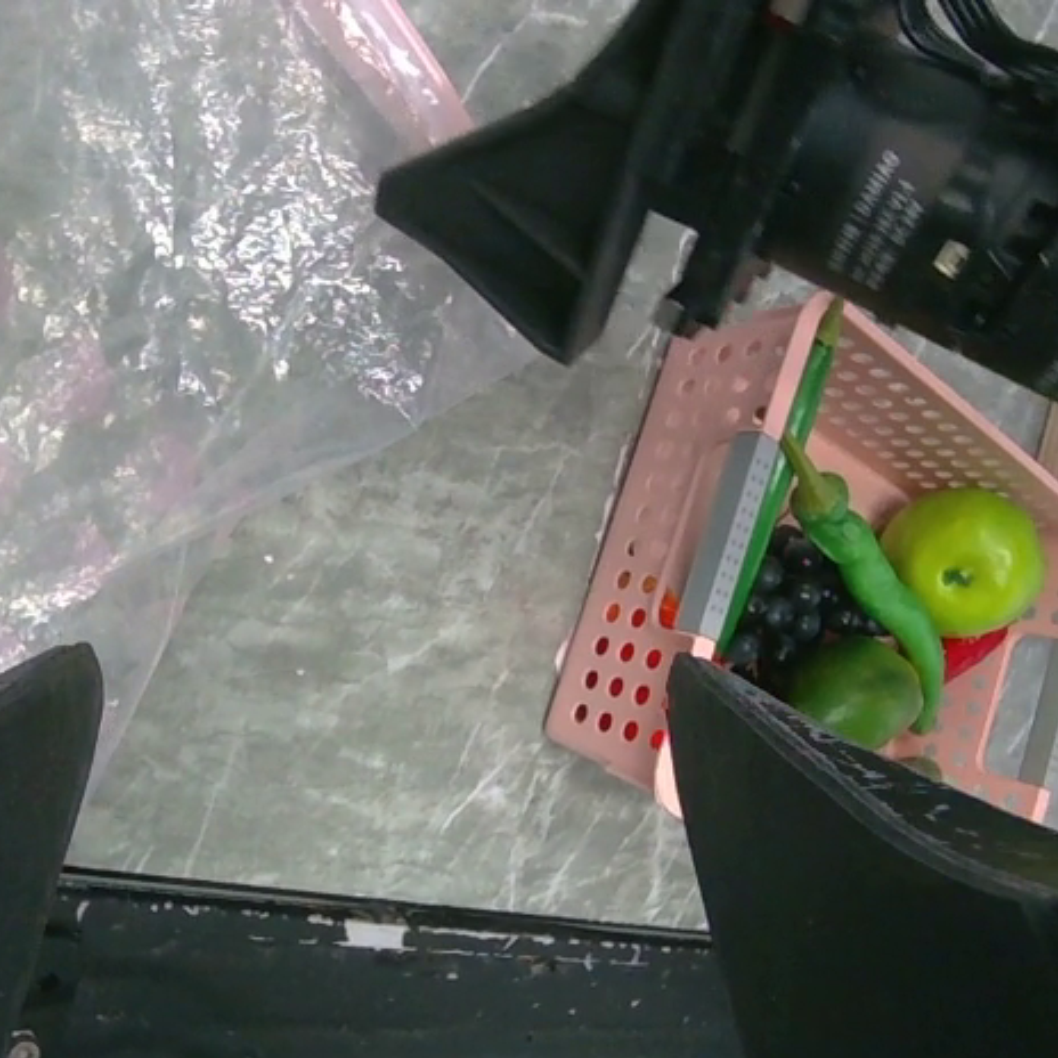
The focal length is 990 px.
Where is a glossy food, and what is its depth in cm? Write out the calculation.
Location: (963, 557)
Edge pixels: (926, 492), (1016, 619)
Apparent size = √((1016 − 926)² + (619 − 492)²) = 156 px
Actual size ≈ 7.6 cm
Depth = focal length × actual size / apparent size = 990 × 7.6 / 156 = 48.2 cm
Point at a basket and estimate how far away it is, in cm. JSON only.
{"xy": [632, 639], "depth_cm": 39.8}
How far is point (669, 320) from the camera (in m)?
0.254
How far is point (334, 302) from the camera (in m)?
0.357
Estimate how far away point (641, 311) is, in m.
0.437
